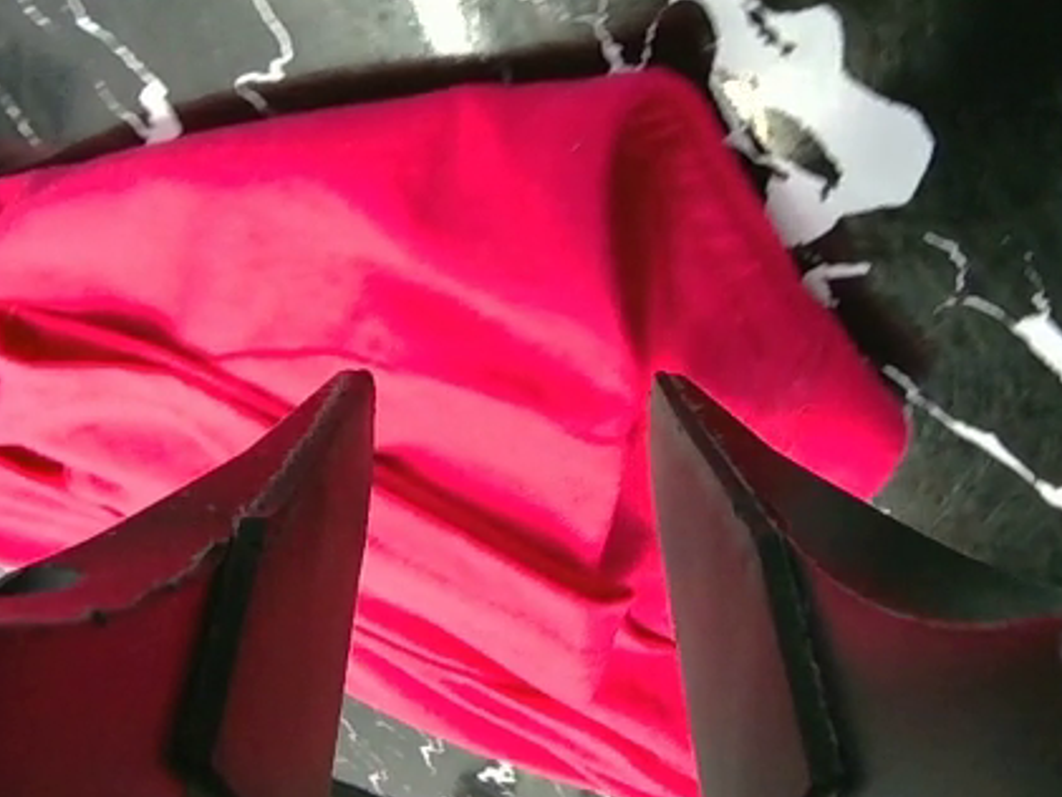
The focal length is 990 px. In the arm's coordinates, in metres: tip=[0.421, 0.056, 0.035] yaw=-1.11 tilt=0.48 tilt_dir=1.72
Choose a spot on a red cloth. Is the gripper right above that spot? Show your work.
Red cloth: pixel (31, 399)
Going straight down, the gripper lands at: (538, 347)
Error right in the image: about -0.136 m
Error up in the image: about -0.074 m
Image right, in the arm's axes = (cos(yaw), sin(yaw)) = (cos(-1.11), sin(-1.11)) = (0.445, -0.896)
Image up, in the arm's axes = (-sin(yaw), cos(yaw)) = (0.896, 0.445)
Move = error right * image right + error up * image up = -0.136 * (0.445, -0.896) + (-0.074) * (0.896, 0.445) = (-0.127, 0.089) m
Goal = tip + move = (0.421, 0.056) + (-0.127, 0.089) = (0.294, 0.145) m
Length of the move = sqrt((-0.127)^2 + 0.089^2) = 0.155 m
Lined up (within 0.02 m)? 0.155 >= 0.02, so no
